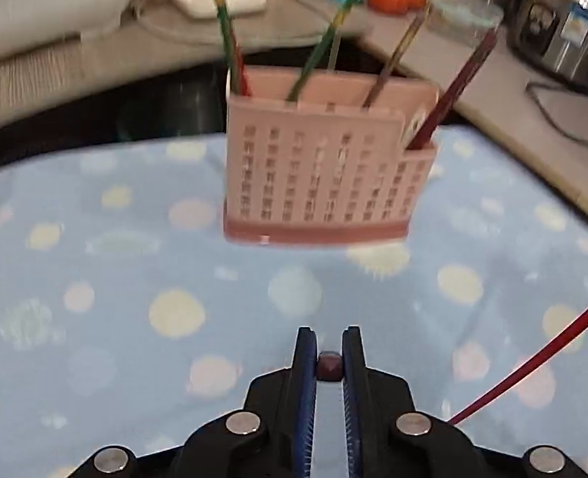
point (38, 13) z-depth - 456 millimeters
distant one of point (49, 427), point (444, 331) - point (444, 331)
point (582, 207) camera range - 482 millimeters
